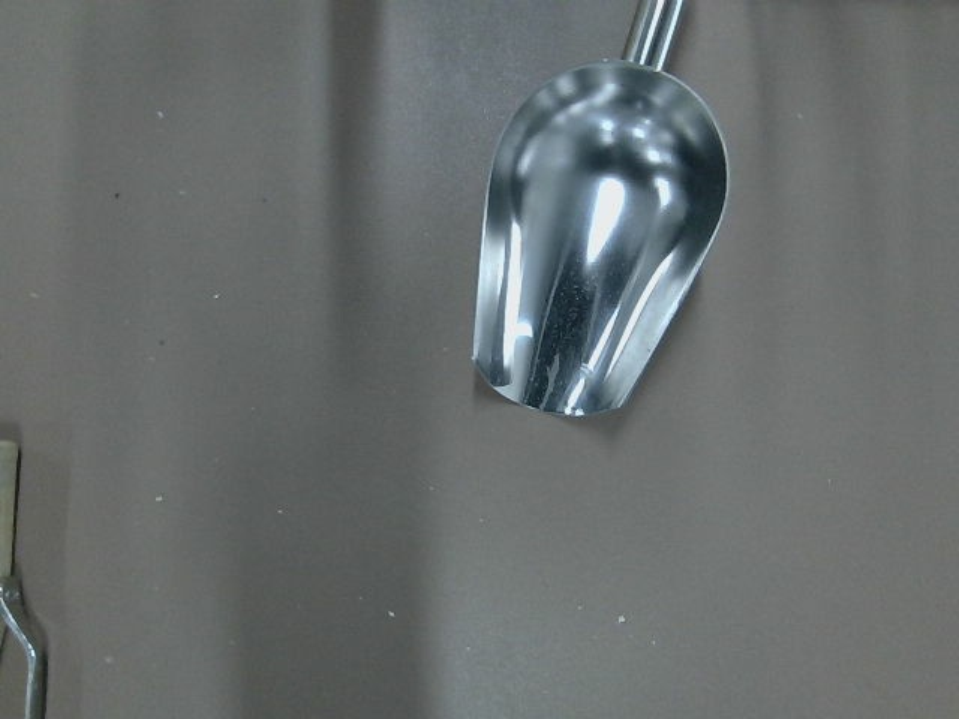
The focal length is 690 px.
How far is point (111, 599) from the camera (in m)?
0.315
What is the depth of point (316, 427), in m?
0.319
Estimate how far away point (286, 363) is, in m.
0.321
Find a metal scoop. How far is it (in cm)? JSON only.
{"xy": [601, 285], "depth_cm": 29.7}
